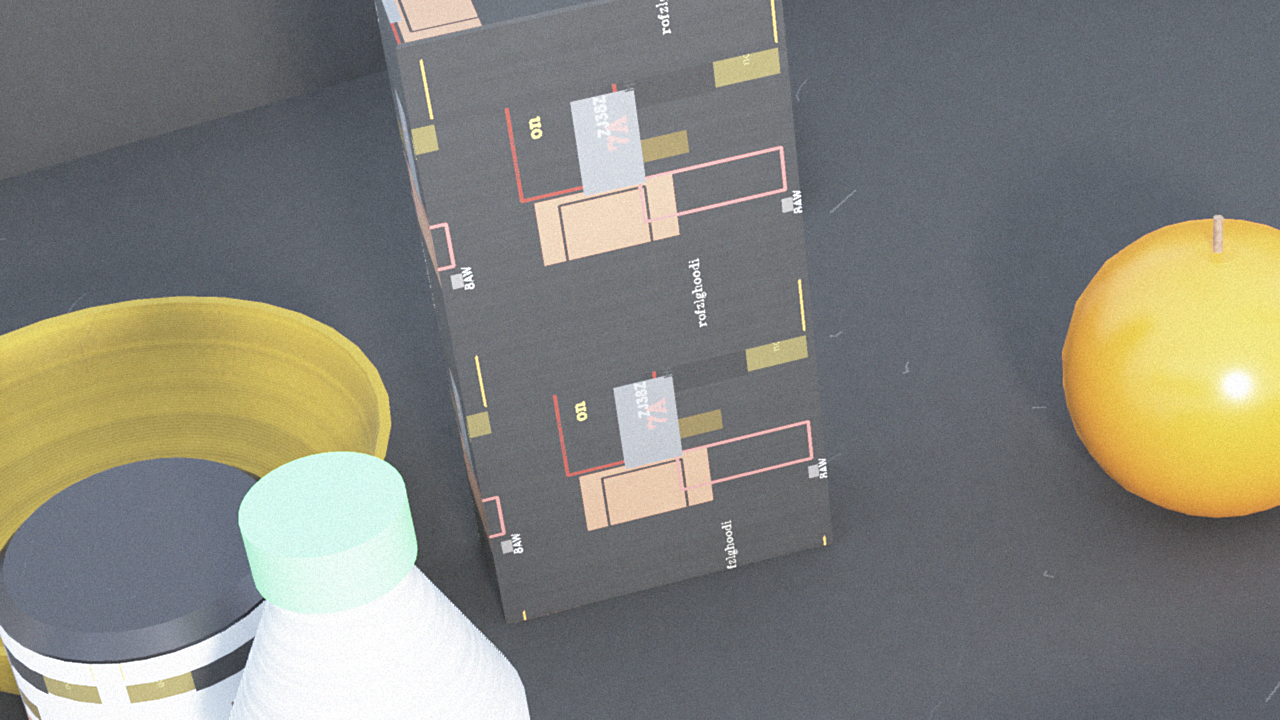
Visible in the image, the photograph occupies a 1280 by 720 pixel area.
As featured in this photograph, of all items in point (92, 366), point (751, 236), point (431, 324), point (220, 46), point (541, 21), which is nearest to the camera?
point (541, 21)

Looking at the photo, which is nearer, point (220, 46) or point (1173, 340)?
point (1173, 340)

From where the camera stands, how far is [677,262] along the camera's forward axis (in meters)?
0.655

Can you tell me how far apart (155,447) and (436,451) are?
0.270 feet

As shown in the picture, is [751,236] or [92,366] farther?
[92,366]

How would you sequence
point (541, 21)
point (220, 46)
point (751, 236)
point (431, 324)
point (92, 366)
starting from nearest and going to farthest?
point (541, 21) < point (751, 236) < point (92, 366) < point (431, 324) < point (220, 46)

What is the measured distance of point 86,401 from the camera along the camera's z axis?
769 millimetres

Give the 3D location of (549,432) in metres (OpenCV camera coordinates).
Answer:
(-0.023, 0.019, 0.674)

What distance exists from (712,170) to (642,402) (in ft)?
0.225

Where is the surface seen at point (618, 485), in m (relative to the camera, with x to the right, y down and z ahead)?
(-0.006, 0.033, 0.689)

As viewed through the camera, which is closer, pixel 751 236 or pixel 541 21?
pixel 541 21

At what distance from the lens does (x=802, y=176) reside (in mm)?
875

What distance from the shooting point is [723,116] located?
2.083 feet

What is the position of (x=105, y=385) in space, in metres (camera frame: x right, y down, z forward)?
(-0.157, 0.008, 0.771)

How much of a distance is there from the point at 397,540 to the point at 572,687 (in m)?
0.228

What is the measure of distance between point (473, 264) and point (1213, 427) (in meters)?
0.192

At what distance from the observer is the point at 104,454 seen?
768mm

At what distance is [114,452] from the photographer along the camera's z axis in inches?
30.26

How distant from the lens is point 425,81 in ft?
2.002

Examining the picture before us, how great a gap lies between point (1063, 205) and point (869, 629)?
0.690 ft

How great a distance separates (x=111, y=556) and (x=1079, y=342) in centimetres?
27.0

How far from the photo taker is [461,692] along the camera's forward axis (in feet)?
1.572

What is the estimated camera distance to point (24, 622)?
0.539 meters
